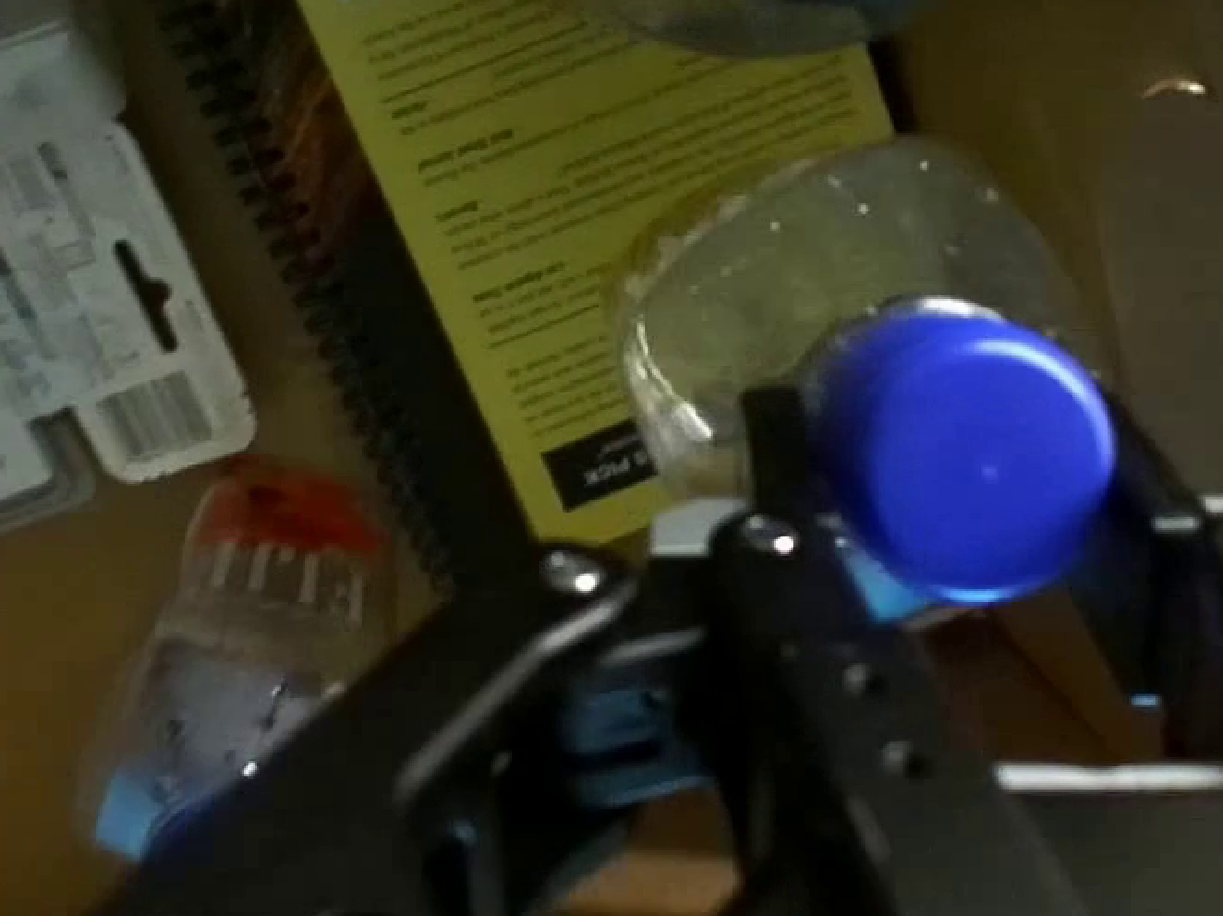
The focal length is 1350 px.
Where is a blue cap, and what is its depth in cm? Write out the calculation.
Position in the image: (965, 455)
Edges: (864, 327), (1071, 563)
Size in the image = √((1071 - 864)² + (563 - 327)²) = 314 px
Physical size ≈ 3.5 cm
Distance from the camera = focal length × physical size / size in the image = 1350 × 3.5 / 314 = 15.0 cm
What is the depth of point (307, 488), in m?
0.394
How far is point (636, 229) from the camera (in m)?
0.381
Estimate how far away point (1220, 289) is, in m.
0.235
